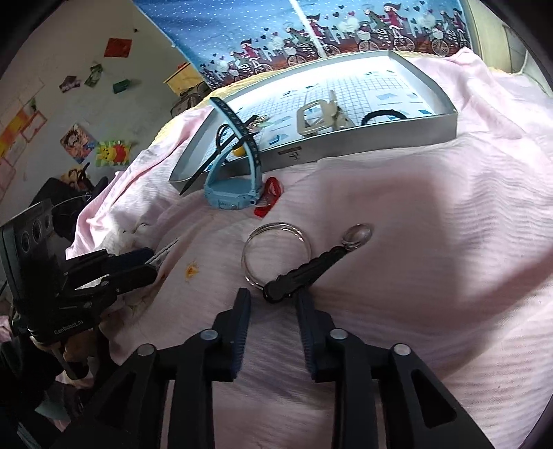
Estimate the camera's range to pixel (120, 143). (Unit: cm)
roughly 153.1 cm
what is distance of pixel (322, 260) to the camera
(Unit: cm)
roughly 12.1 cm
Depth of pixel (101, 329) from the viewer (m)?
roughly 0.195 m
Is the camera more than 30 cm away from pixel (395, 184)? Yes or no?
no
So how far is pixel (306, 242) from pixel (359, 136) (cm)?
roughly 10.3 cm
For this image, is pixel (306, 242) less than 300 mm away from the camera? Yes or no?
yes
